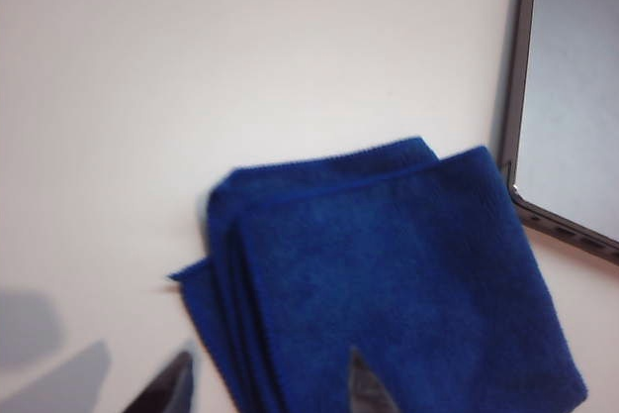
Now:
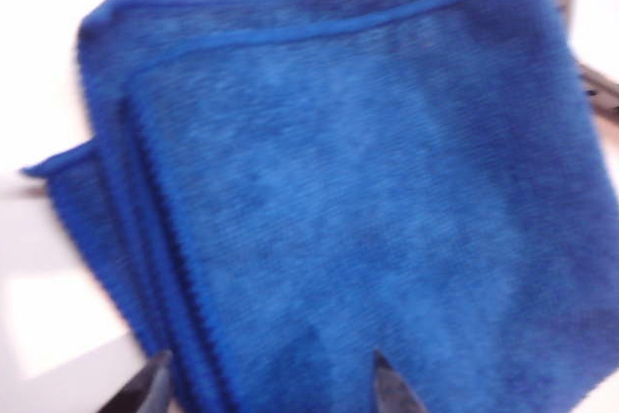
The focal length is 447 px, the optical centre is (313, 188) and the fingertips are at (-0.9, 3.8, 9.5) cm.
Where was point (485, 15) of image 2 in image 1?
[451, 175]
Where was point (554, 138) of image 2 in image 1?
[501, 253]
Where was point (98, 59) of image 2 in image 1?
[218, 208]
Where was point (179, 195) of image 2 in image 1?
[263, 290]
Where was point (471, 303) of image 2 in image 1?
[449, 367]
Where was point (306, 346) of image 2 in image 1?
[337, 391]
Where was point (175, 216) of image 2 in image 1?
[261, 303]
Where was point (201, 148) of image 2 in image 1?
[277, 261]
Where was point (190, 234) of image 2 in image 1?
[268, 314]
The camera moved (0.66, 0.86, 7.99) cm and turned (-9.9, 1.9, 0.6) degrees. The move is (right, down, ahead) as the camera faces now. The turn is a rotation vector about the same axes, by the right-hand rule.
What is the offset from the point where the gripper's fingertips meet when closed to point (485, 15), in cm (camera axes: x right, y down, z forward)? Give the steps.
Same point in image 1: (451, 175)
Lens distortion: small
Corrected for the turn = (451, 175) rotated by (9.9, -1.9, -0.6) degrees = (437, 96)
Parallax in y = 96 - 15 = 81 px
Pixels from centre = 96 - 188 = -92 px
Depth = (focal length * move down - pixels from centre * move ahead) / parallax = (447 * 0.86 - (-92) * 7.99) / 81 = (384.42 - (-735.08)) / 81 = 1119.5 / 81 = 13.8 cm
Right of the camera = (x - centre x) * depth / focal length = (485 - 313) * 13.8 / 447 = 5.3 cm
Down from the camera = (y - centre y) * depth / focal length = (15 - 188) * 13.8 / 447 = -5.3 cm
From the fingertips = (right, down, depth) - fingertips = (5.3, -5.3, 13.8) - (-0.9, 3.8, 9.5) = (6.2, -9.1, 4.3) cm
Would the fingertips close on that exact spot? no
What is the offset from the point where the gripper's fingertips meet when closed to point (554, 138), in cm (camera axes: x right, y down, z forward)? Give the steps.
Same point in image 1: (501, 253)
Lens distortion: small
Corrected for the turn = (501, 253) rotated by (9.9, -1.9, -0.6) degrees = (482, 173)
Parallax in x = 482 - 554 = -72 px
Pixels from centre = 482 - 313 = 169 px
Depth = (focal length * move right - pixels from centre * move ahead) / parallax = (447 * 0.66 - 169 * 7.99) / (-72) = (295.02 - 1350.31) / (-72) = -1055.29 / (-72) = 14.7 cm
Right of the camera = (x - centre x) * depth / focal length = (554 - 313) * 14.7 / 447 = 7.9 cm
Down from the camera = (y - centre y) * depth / focal length = (138 - 188) * 14.7 / 447 = -1.6 cm
From the fingertips = (right, down, depth) - fingertips = (7.9, -1.6, 14.7) - (-0.9, 3.8, 9.5) = (8.8, -5.4, 5.2) cm
Would the fingertips close on that exact spot? no
